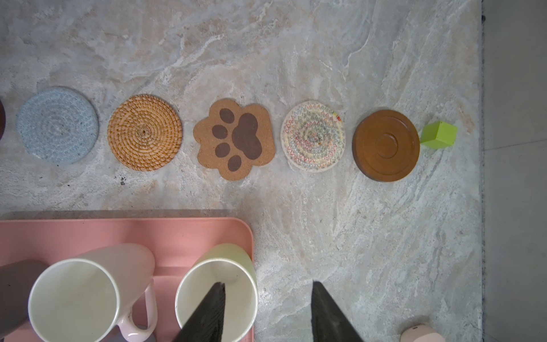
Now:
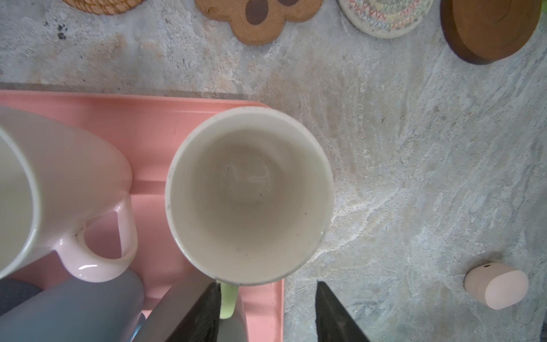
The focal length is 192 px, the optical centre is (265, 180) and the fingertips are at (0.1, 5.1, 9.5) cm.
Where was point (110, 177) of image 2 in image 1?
[143, 269]
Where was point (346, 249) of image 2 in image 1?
[301, 314]
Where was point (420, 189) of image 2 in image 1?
[354, 267]
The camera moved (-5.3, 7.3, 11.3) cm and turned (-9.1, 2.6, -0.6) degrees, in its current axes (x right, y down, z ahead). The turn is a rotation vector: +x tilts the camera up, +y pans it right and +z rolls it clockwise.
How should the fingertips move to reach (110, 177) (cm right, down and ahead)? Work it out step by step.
Match in image 1: (143, 269)
Lens distortion: small, but non-square pixels can throw off triangulation
Estimated depth ~ 14.5 cm
Right of the camera = (x - centre x) * depth / focal length = (110 - 265) * 14.5 / 192 = -11.7 cm
Down from the camera = (y - centre y) * depth / focal length = (177 - 180) * 14.5 / 192 = -0.2 cm
From the fingertips = (right, down, depth) - fingertips = (-11.7, -0.2, 14.5) - (0.1, 5.1, 9.5) = (-11.8, -5.3, 5.0) cm
Between the fingers? no
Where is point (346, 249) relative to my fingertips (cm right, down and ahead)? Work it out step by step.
Match in image 1: (301, 314)
Lens distortion: small
Corrected for the turn = (301, 314) rotated by (9.1, -2.6, 0.6) degrees = (288, 272)
Shift in x = 288 - 346 = -58 px
Pixels from centre = 288 - 265 = 23 px
Depth = (focal length * move right - pixels from centre * move ahead) / shift = (192 * (-5.3) - 23 * 11.3) / (-58) = (-1017.6 - 259.9) / (-58) = -1277.5 / (-58) = 22.0 cm
Right of the camera ~ 9.3 cm
Down from the camera ~ 7.4 cm
From the fingertips = (right, down, depth) - fingertips = (9.3, 7.4, 22.0) - (0.1, 5.1, 9.5) = (9.2, 2.3, 12.5) cm
Between the fingers? no
